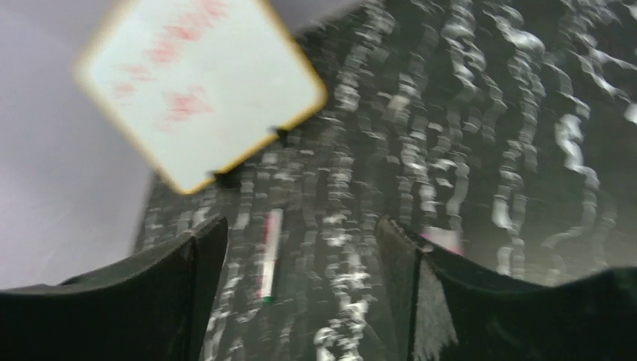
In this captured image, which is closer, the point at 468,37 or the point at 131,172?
the point at 468,37

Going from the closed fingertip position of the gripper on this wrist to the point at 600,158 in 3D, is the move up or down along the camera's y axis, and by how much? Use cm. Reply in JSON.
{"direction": "up", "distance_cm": 3.8}

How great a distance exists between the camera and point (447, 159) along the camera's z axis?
344 mm

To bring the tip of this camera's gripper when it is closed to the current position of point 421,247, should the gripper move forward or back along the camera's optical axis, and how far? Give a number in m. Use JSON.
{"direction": "back", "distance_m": 0.048}

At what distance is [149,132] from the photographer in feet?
1.854

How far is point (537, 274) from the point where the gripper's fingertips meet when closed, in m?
0.225

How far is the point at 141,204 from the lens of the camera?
78.4 cm

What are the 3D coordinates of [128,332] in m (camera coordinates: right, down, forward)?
(-0.042, 0.033, 0.071)

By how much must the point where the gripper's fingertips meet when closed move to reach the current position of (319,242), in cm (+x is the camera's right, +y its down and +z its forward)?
(0.9, 5.7, 26.4)

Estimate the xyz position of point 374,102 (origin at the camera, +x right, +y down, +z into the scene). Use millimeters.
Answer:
(74, -108, 433)

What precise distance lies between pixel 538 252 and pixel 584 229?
1.43 inches

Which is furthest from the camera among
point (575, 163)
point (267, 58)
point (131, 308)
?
point (267, 58)

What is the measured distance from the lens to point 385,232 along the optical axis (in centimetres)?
14.2

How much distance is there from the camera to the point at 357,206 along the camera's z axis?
395mm

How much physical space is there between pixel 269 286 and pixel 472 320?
0.399 metres

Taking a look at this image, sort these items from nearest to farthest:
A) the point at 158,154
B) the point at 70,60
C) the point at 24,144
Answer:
the point at 158,154
the point at 24,144
the point at 70,60

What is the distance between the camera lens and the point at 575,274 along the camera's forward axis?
0.248 m

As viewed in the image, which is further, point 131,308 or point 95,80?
point 95,80

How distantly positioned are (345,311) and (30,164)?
695mm

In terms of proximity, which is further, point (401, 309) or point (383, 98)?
point (383, 98)

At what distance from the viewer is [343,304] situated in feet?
1.191

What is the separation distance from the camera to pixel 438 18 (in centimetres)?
41.4

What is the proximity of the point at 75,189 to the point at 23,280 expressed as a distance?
195mm

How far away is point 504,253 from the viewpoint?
28.2cm

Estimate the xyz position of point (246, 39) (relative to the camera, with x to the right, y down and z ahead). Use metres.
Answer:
(-0.098, -0.196, 0.442)

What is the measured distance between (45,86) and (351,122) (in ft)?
2.201

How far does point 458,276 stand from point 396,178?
30.3cm
